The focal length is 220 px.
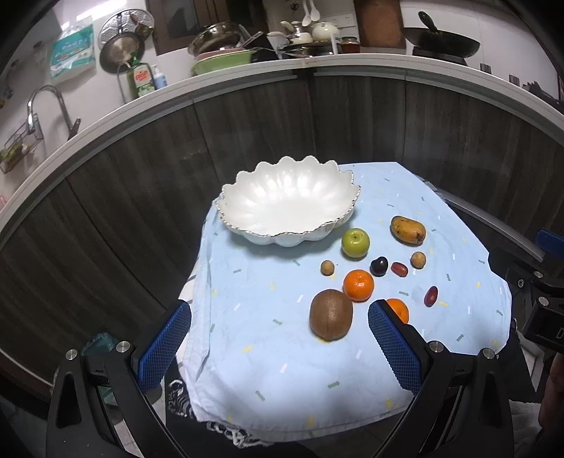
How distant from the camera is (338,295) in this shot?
254 mm

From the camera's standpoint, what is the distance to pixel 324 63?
0.526 meters

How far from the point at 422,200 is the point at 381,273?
0.827 ft

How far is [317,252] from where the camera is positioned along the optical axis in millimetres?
373

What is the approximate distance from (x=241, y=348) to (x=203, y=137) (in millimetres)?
540

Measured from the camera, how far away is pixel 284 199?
1.643ft

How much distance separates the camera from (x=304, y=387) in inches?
8.44

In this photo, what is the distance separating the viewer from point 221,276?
1.190 ft

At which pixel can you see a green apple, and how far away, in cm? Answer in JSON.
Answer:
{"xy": [355, 242], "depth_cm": 32.6}

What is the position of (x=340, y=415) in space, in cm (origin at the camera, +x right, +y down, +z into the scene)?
(7.0, 20.0, 17.9)

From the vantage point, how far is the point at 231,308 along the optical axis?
12.37 inches

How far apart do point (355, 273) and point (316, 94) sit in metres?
0.693

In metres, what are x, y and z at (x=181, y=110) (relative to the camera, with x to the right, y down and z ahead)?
(-0.259, -0.341, 0.455)

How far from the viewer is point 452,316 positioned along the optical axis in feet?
0.743

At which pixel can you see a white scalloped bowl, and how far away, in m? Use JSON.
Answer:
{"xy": [287, 204], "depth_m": 0.482}

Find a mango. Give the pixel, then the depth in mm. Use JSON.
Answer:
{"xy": [408, 230], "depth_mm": 330}

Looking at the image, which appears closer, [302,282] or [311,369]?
[311,369]

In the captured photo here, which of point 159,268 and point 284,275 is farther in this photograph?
point 159,268

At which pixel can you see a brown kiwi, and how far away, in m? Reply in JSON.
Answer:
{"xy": [330, 320], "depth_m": 0.236}

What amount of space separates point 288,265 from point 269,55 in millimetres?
1176

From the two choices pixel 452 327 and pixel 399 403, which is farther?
pixel 452 327
